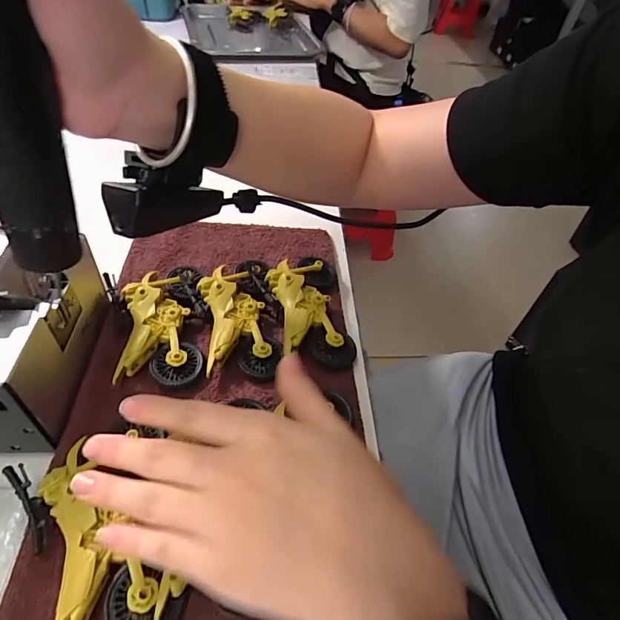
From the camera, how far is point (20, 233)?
0.651 feet

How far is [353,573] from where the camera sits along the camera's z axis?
14.9 centimetres

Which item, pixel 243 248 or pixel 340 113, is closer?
pixel 340 113

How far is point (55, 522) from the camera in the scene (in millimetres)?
221

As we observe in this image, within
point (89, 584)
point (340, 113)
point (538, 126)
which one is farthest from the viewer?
point (340, 113)

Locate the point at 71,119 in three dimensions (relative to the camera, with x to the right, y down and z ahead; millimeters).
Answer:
(-108, -86, 188)

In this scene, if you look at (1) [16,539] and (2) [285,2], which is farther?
(2) [285,2]

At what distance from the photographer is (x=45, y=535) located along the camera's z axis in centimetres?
21.7

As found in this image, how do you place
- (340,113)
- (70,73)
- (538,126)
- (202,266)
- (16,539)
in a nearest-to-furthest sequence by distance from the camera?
(70,73) < (16,539) < (538,126) < (340,113) < (202,266)

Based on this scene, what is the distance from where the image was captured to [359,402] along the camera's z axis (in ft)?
1.001

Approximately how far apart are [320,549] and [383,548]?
0.023 meters

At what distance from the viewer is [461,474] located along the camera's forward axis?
400 mm

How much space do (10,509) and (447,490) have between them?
13.71 inches

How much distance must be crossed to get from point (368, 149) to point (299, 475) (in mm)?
253

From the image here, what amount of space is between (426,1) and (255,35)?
40.9 cm

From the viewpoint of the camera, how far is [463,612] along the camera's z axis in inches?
5.61

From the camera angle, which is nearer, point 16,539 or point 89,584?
point 89,584

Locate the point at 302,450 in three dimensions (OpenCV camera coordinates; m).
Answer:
(-0.003, 0.060, 0.177)

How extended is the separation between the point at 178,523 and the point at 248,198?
21.9cm

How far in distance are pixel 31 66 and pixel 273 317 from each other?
0.226 m

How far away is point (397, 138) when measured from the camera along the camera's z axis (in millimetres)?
312

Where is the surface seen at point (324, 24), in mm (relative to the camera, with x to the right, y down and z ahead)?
(38, -748, 1087)

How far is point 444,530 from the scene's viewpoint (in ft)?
1.240
